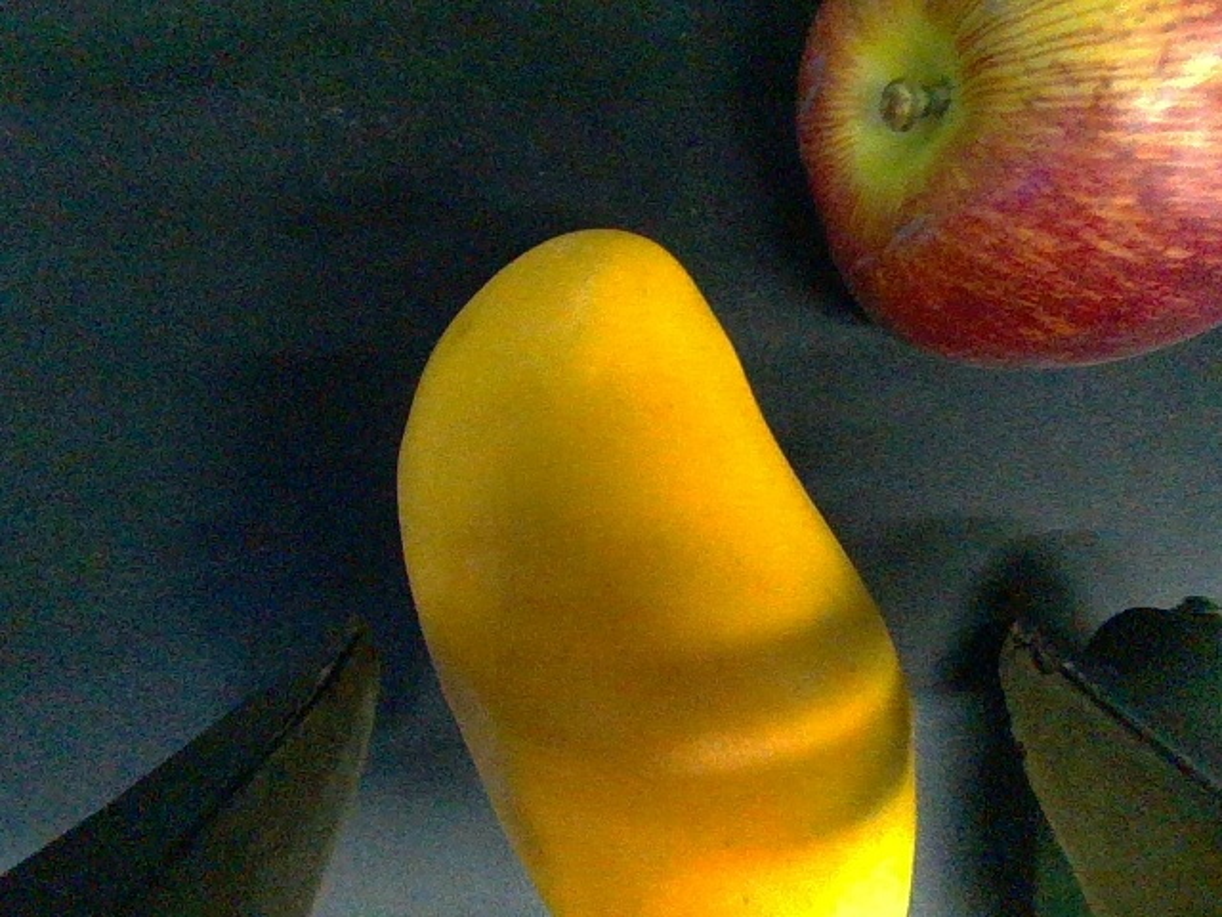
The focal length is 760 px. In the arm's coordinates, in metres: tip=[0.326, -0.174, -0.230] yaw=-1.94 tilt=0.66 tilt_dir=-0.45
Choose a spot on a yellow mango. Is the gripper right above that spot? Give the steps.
Yellow mango: at (650, 612)
Where the gripper would land: (671, 638)
Gap right in the image ≈ -0.005 m
Gap up in the image ≈ 0.005 m
Image right, in the arm's axes = (cos(yaw), sin(yaw)) = (cos(-1.94), sin(-1.94)) = (-0.361, -0.933)
Image up, in the arm's axes = (-sin(yaw), cos(yaw)) = (0.933, -0.361)
Move = gap right · image right + gap up · image up = -0.005 · (-0.361, -0.933) + 0.005 · (0.933, -0.361) = (0.006, 0.003) m
New position = tip + move = (0.326, -0.174) + (0.006, 0.003) = (0.332, -0.171) m
Length of the move = √(0.006² + 0.003²) = 0.007 m
Lined up (within 0.02 m)? 0.007 < 0.02, so yes
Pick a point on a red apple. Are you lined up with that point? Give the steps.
Red apple: at (1032, 172)
Where the gripper would land: (671, 638)
Gap right in the image ≈ 0.036 m
Gap up in the image ≈ 0.054 m
Image right, in the arm's axes = (cos(yaw), sin(yaw)) = (cos(-1.94), sin(-1.94)) = (-0.361, -0.933)
Image up, in the arm's axes = (-sin(yaw), cos(yaw)) = (0.933, -0.361)
Move = gap right · image right + gap up · image up = 0.036 · (-0.361, -0.933) + 0.054 · (0.933, -0.361) = (0.037, -0.053) m
New position = tip + move = (0.326, -0.174) + (0.037, -0.053) = (0.363, -0.227) m
Length of the move = √(0.037² + (-0.053)²) = 0.065 m
Lined up (within 0.02 m)? 0.065 ≥ 0.02, so no
